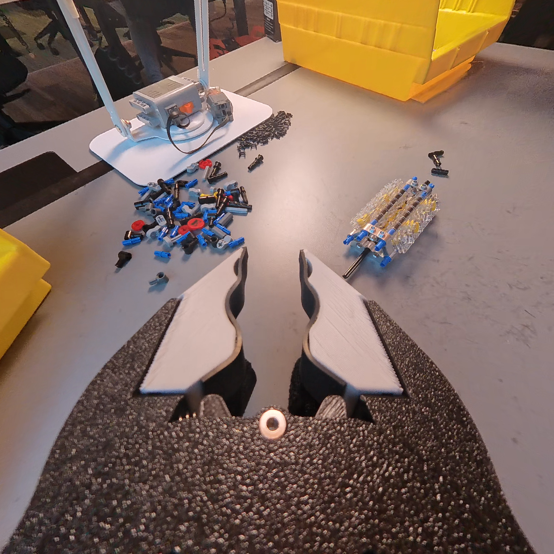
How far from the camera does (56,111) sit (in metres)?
1.906

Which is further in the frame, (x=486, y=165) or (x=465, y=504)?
(x=486, y=165)

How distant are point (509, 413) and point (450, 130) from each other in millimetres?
323

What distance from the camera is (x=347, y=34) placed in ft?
1.094

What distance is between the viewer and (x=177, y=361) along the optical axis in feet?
0.230

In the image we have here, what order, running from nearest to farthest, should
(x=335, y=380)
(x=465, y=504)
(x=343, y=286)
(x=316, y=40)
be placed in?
(x=465, y=504) → (x=335, y=380) → (x=343, y=286) → (x=316, y=40)

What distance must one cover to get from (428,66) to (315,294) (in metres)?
0.369

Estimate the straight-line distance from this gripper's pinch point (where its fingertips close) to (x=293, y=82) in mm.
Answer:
401

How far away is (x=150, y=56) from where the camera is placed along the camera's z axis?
5.533 ft

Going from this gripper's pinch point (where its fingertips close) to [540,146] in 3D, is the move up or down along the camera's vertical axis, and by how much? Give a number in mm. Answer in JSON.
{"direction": "up", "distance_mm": 137}

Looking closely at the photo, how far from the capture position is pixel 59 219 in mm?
250

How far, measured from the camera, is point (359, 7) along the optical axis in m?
0.302

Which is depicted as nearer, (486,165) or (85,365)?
(85,365)

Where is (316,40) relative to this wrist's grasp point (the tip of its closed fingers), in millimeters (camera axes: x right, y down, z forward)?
(64, -366, 221)

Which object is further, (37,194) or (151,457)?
(37,194)

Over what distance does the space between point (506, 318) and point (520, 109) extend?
33.6 centimetres

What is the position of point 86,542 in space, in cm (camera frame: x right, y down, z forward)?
(-3.1, 4.3, 3.7)

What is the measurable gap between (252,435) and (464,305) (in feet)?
0.635

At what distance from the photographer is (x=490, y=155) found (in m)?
0.266

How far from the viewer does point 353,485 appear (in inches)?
1.70

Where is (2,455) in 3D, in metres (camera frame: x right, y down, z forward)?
(-0.167, 0.108, 0.141)

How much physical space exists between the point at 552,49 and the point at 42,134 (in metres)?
0.898

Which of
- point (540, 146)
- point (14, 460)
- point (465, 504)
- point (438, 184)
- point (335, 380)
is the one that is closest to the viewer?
point (465, 504)

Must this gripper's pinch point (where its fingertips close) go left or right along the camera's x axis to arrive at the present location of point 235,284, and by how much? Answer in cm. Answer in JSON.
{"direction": "left", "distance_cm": 1.9}

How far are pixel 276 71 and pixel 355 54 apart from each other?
0.149 meters

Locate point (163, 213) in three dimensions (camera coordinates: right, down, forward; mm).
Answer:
(-117, -65, 240)

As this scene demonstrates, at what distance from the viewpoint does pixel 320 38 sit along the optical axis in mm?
368
